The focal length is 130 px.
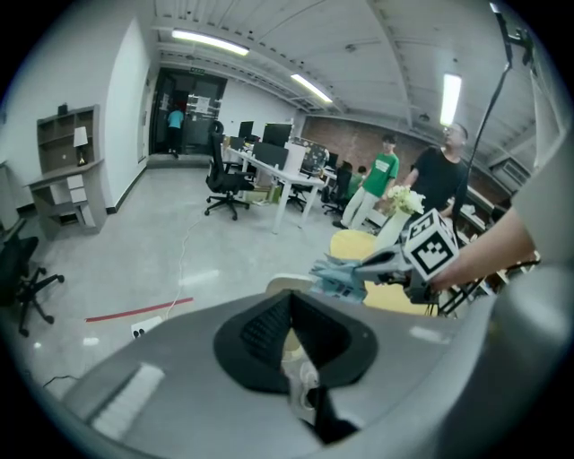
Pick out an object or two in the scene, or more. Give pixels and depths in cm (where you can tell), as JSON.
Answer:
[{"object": "wrapper", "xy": [339, 278], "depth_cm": 29.4}, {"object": "pale scrap", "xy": [291, 350]}]

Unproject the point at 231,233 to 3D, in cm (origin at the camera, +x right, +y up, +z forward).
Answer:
(-63.9, -12.1, 148.1)

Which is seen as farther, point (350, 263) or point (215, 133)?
point (215, 133)

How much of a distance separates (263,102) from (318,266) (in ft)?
16.375

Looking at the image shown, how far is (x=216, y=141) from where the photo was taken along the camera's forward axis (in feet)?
3.921

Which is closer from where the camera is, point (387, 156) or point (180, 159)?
point (387, 156)

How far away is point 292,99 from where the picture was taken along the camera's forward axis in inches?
137.16

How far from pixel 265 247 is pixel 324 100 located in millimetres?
4679

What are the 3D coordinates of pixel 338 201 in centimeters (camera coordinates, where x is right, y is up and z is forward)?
(106.5, 45.6, 271.9)

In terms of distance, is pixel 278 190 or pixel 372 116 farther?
pixel 372 116

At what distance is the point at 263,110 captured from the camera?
3.524m

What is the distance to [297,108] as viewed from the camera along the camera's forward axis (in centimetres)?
406.2

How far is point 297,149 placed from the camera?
1.284 meters

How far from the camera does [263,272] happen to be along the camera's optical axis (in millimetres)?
1177

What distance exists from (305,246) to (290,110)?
15.940 feet

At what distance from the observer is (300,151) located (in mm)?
1291

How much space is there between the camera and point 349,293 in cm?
31.9

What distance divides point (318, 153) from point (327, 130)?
366.1cm
